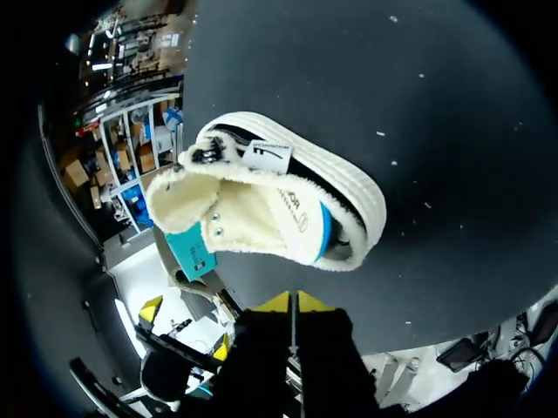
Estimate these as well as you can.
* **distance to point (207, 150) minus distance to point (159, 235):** -161.9 centimetres.
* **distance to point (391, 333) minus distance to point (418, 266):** 5.0 centimetres.
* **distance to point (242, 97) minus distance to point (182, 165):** 7.0 centimetres.
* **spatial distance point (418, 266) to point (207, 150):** 20.9 centimetres.
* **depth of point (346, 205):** 11.0 centimetres.
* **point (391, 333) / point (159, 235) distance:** 230.8 centimetres.
